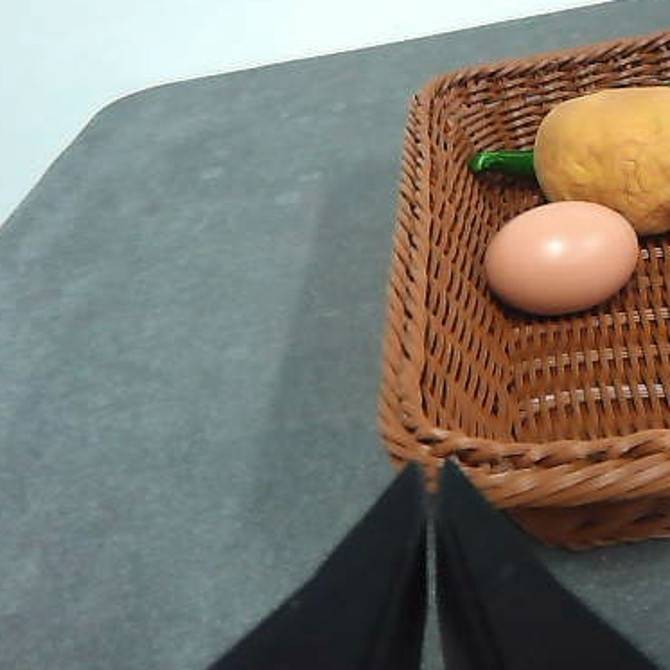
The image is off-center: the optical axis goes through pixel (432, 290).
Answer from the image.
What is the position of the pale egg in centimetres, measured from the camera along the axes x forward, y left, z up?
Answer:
(29.8, -4.8, 1.3)
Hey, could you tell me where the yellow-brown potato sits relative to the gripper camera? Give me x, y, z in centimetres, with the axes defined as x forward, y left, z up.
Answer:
(32.1, -8.6, 5.2)
